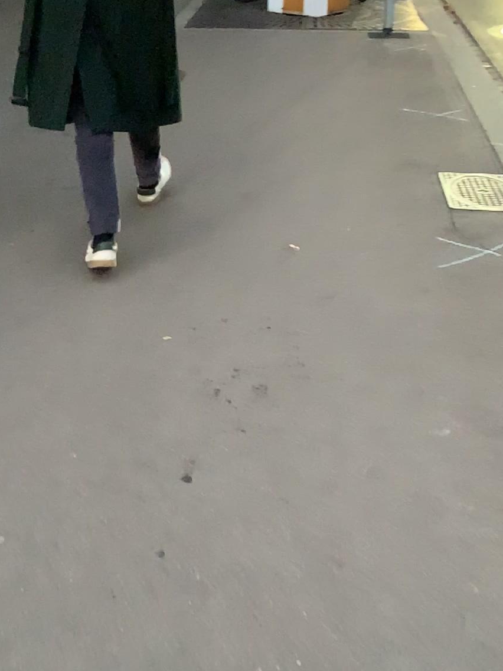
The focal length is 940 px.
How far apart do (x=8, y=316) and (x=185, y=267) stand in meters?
0.71

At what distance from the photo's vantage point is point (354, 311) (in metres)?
3.18

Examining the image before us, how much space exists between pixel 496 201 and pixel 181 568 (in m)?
2.78

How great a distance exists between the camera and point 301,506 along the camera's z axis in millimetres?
2204

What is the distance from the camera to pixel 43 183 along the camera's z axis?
439 cm

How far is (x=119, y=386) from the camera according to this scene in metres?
2.70

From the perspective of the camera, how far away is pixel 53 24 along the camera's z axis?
10.5 feet

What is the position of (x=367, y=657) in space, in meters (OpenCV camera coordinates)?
(0.22, 0.61, 1.78)

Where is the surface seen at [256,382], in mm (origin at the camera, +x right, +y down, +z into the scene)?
(15, 138, 2730)

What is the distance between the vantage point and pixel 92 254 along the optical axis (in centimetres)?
333

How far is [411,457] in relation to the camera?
2397 millimetres

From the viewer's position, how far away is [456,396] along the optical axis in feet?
8.82

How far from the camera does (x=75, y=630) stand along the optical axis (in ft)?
5.99

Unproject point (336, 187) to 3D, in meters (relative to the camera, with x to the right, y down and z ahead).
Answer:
(0.39, -0.68, 4.39)

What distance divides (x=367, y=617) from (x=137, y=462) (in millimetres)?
754

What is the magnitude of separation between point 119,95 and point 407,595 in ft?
6.97
